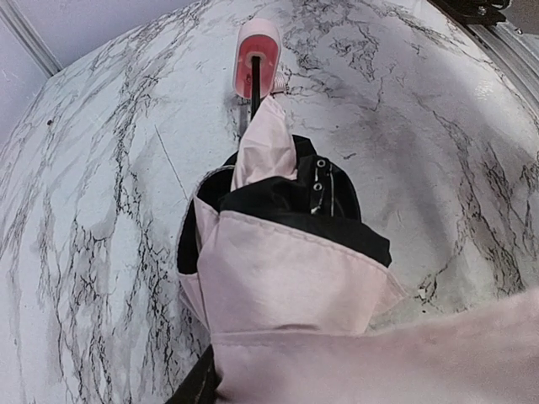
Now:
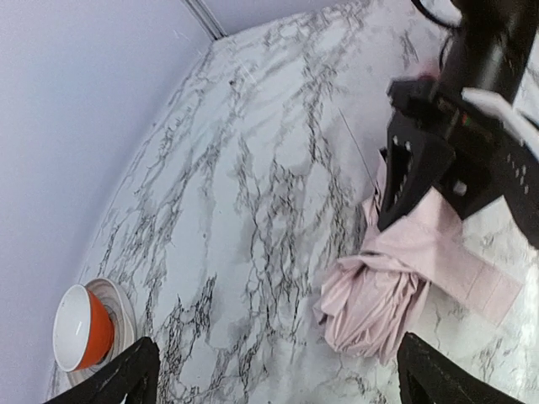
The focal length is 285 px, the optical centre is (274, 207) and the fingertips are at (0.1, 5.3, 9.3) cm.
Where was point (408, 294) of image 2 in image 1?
out of view
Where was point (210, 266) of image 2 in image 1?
[27, 388]
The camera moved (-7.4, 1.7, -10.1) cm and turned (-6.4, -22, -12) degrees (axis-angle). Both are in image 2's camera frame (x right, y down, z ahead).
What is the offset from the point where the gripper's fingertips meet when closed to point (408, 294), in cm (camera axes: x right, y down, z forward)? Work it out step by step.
In image 1: out of view, so can't triangulate
Depth: about 15.8 cm
Right of the camera: about 8.3 cm
Down from the camera: about 5.4 cm
Offset = (right, down, depth) - fingertips = (8.3, 5.4, 15.8) - (0.1, 5.3, 9.3) = (8.2, 0.1, 6.5) cm
Is that point where the fingertips would close? no
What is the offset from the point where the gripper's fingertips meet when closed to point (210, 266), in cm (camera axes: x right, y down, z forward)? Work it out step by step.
In image 1: (27, 388)
Lens distortion: too large to triangulate
Depth: about 30.5 cm
Right of the camera: about -7.2 cm
Down from the camera: about 6.5 cm
Offset = (right, down, depth) - fingertips = (-7.2, 6.5, 30.5) - (0.1, 5.3, 9.3) = (-7.3, 1.2, 21.2) cm
Is that point where the fingertips would close? no
